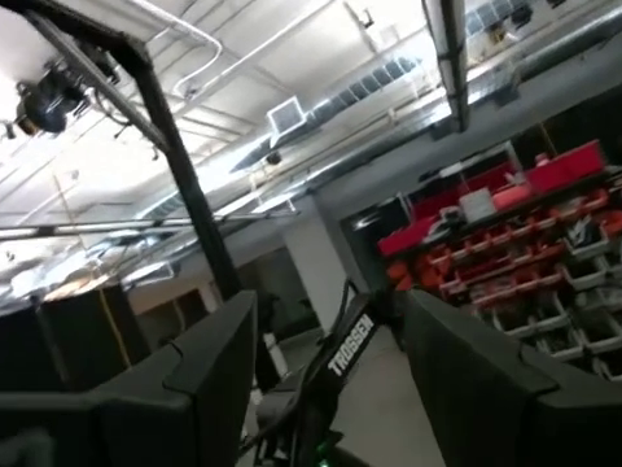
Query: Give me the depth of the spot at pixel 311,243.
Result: 18.2ft
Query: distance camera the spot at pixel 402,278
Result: 9.2ft
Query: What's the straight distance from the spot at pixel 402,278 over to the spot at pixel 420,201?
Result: 7.7ft
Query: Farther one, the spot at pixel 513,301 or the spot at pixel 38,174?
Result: The spot at pixel 38,174
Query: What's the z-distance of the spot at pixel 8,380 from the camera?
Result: 6.2ft
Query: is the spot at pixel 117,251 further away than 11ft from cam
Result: Yep
